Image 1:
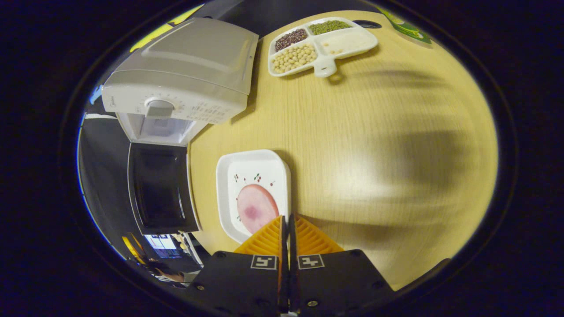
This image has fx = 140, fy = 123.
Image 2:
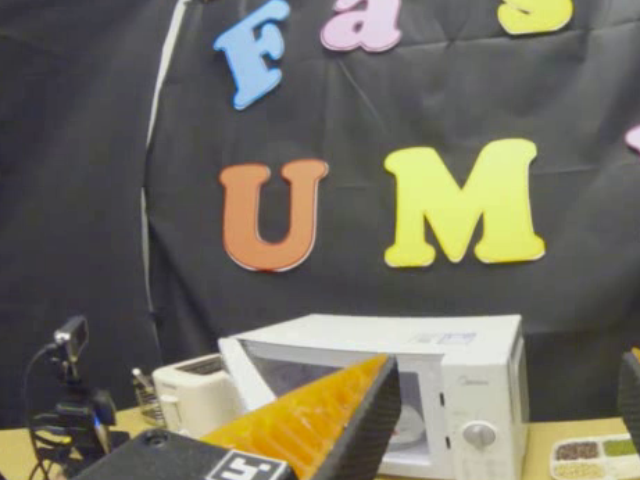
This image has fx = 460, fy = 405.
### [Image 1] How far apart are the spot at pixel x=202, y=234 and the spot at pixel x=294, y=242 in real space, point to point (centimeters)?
46.1 centimeters

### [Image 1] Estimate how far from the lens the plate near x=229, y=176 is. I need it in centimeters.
22.2 centimeters

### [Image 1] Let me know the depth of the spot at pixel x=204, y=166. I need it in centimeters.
31.8 centimeters

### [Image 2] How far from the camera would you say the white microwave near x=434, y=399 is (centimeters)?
50.4 centimeters

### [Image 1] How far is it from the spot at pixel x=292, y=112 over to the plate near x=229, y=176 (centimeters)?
15.2 centimeters

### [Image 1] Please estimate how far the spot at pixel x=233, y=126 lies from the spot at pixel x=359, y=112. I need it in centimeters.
19.9 centimeters

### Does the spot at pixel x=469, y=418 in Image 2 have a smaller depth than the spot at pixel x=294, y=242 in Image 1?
no

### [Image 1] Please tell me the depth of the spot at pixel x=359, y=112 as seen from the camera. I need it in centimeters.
10.4 centimeters

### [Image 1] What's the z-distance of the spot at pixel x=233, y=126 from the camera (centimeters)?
23.1 centimeters

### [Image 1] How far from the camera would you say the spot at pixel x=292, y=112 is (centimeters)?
15.1 centimeters

